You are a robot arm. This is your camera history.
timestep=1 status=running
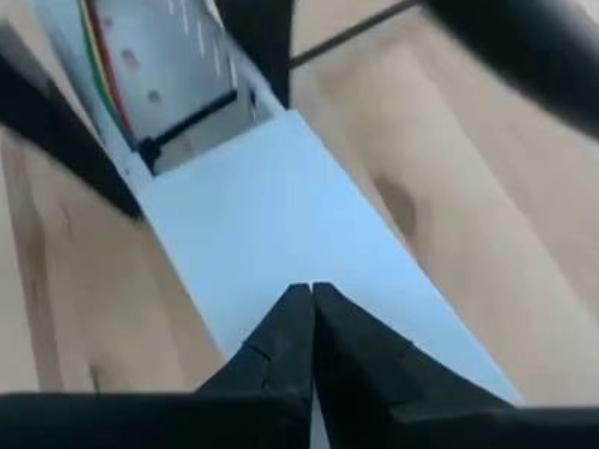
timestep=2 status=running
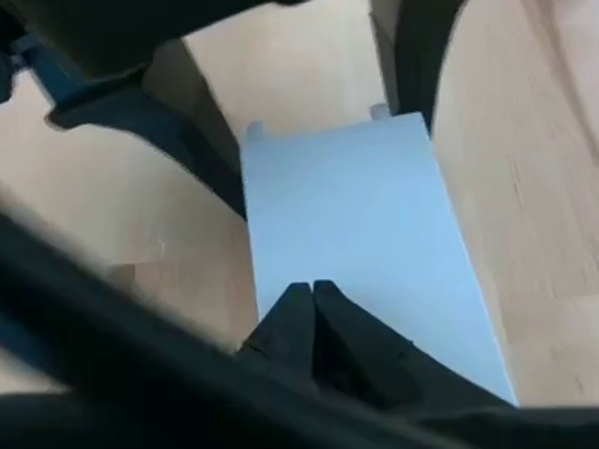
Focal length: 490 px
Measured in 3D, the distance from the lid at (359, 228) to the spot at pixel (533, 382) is 6.4 cm.
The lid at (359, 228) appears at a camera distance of 11.0 cm.
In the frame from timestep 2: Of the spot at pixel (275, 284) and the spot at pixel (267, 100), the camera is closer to the spot at pixel (275, 284).
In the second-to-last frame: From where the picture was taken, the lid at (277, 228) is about 12.3 cm away.
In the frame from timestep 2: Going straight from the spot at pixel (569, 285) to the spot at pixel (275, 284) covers 8.4 cm.
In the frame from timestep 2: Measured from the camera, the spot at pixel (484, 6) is 17.5 cm away.
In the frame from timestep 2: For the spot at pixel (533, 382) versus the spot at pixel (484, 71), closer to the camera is the spot at pixel (533, 382).
